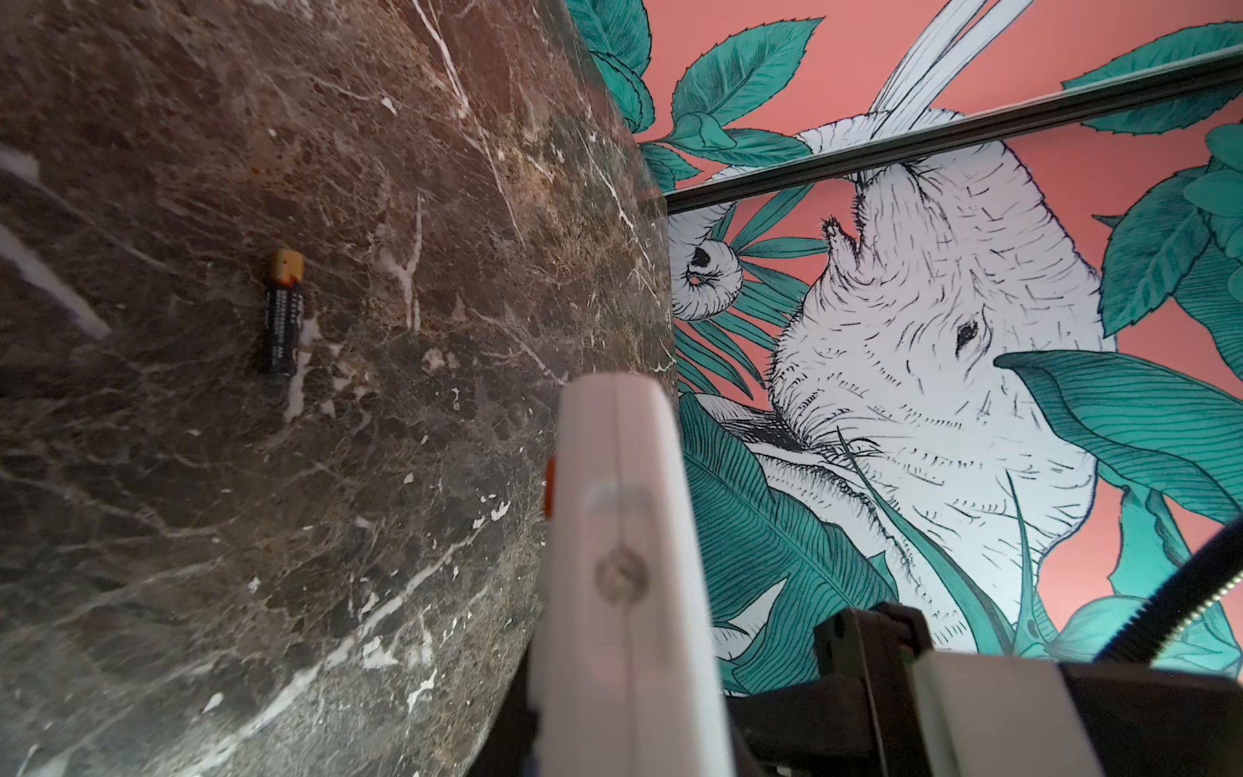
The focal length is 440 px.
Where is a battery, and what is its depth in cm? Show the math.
Position in the image: (282, 325)
Edges: (280, 374), (287, 248)
Span in the image = sqrt((287 - 280)^2 + (374 - 248)^2) = 126 px
True span: about 4.3 cm
Distance = focal length * true span / span in the image = 440 * 4.3 / 126 = 15.0 cm
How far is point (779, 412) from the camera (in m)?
0.806
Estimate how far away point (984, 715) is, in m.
0.081
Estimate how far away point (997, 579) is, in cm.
66.7
